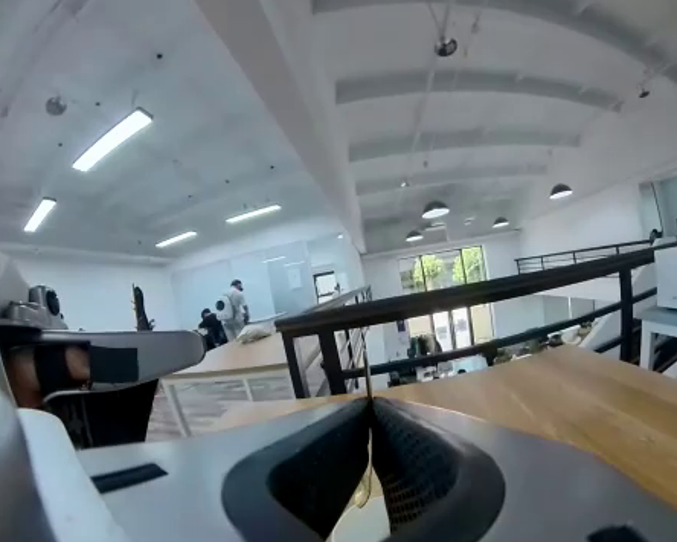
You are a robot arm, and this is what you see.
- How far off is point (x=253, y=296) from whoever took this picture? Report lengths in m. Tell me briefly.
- I'd estimate 5.57 m.
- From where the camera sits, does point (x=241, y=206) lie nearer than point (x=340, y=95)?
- no
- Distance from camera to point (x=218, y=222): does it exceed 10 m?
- no
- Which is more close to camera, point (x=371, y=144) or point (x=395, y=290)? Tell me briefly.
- Looks like point (x=371, y=144).
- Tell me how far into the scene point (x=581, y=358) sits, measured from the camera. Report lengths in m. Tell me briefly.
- It's roughly 0.41 m from the lens.
